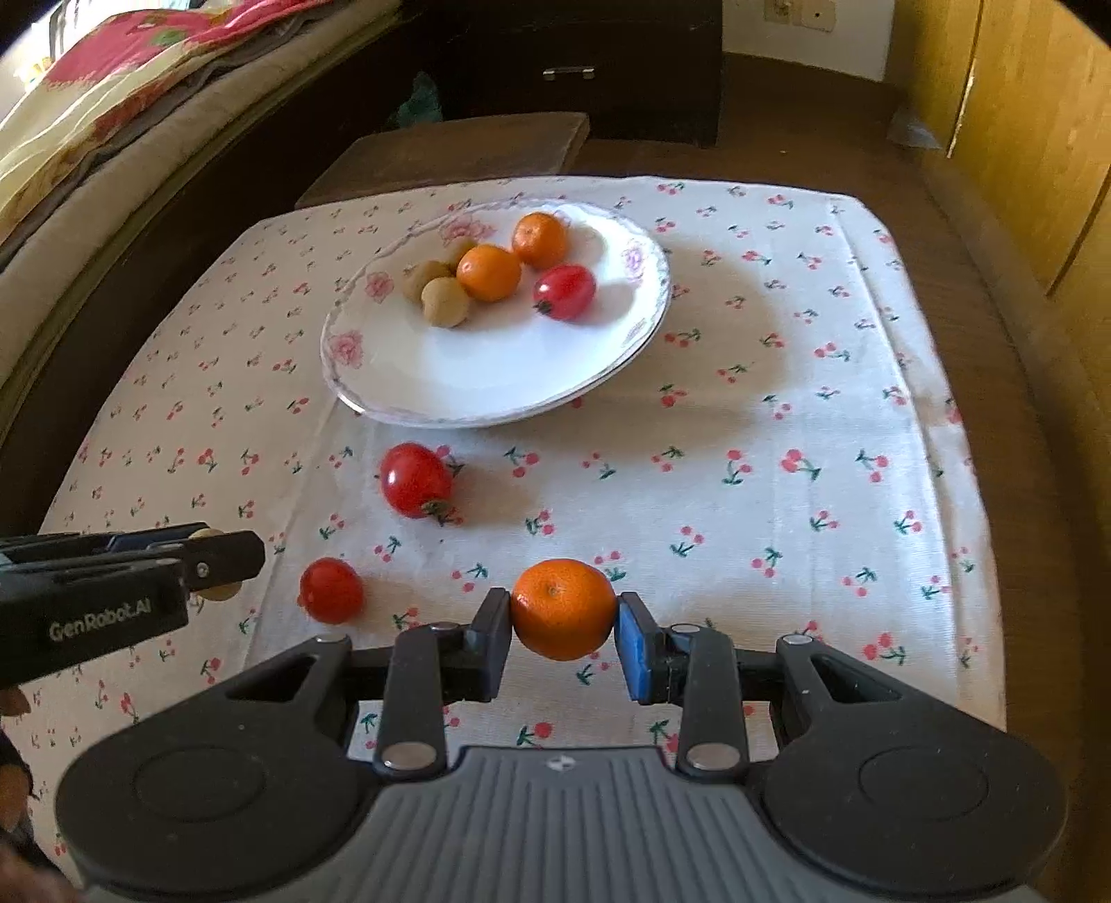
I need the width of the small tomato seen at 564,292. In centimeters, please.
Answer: Roughly 3.1 cm.
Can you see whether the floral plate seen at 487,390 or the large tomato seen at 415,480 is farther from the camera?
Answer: Farther: the floral plate
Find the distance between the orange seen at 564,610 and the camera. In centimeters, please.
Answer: Depth: 13.5 cm.
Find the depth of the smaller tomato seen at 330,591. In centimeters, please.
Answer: Depth: 19.0 cm.
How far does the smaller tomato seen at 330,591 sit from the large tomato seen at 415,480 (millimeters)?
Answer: About 58 mm apart.
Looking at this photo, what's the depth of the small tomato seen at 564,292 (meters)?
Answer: That's 0.250 m.
